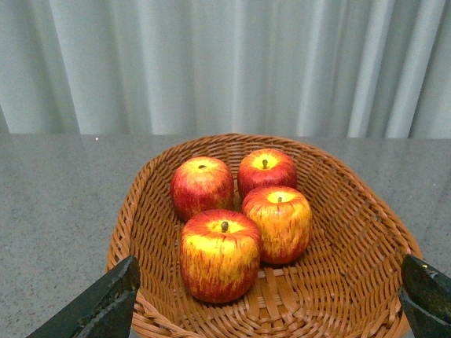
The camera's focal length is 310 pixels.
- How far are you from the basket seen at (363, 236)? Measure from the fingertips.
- 21.5 cm
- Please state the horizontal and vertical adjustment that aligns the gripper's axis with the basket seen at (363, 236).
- right: 10.8 cm, then down: 10.9 cm
